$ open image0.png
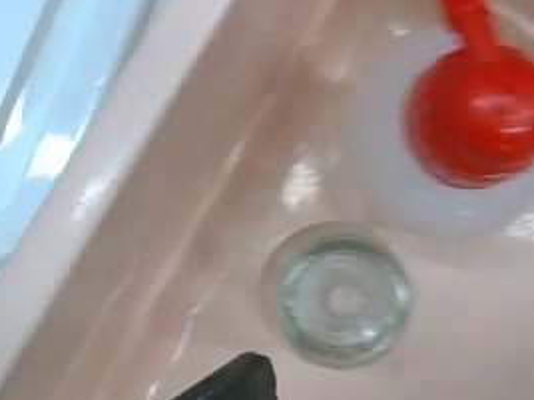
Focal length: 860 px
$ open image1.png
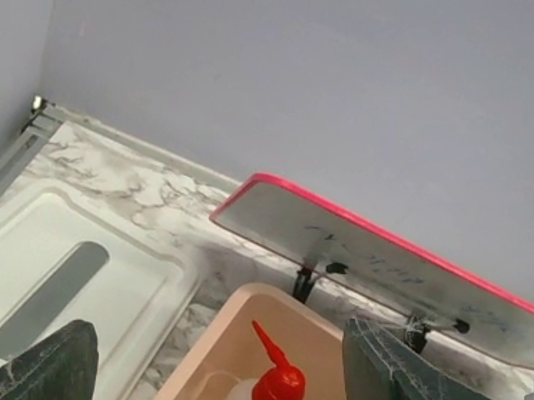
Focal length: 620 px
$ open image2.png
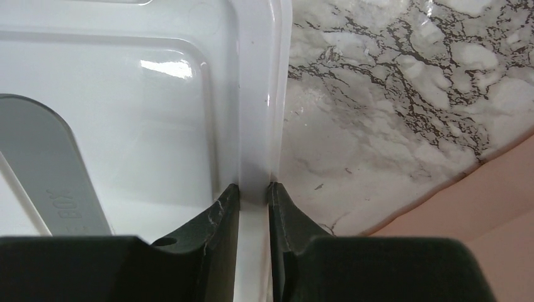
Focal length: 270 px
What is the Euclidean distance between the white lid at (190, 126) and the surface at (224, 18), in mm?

~53 mm

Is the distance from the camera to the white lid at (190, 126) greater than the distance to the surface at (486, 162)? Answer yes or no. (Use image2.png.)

No

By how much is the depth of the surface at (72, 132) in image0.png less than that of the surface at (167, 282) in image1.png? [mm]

320 mm

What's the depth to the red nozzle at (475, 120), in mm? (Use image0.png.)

~182 mm

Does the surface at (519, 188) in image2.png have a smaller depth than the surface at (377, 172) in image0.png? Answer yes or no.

Yes

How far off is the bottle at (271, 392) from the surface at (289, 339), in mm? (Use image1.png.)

~78 mm

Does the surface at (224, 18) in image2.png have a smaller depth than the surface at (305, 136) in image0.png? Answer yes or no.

Yes

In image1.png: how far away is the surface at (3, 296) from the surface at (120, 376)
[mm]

~128 mm

